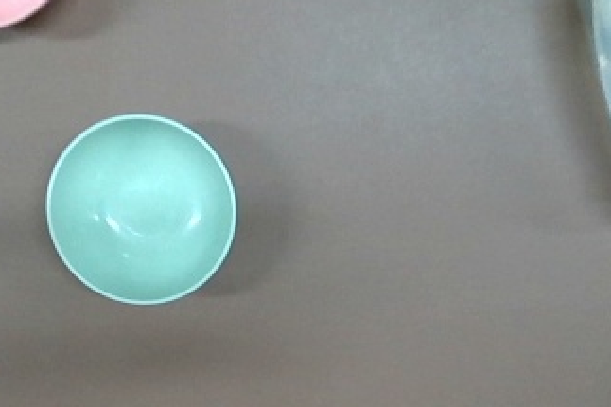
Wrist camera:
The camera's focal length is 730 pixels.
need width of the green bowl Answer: 5.4 inches
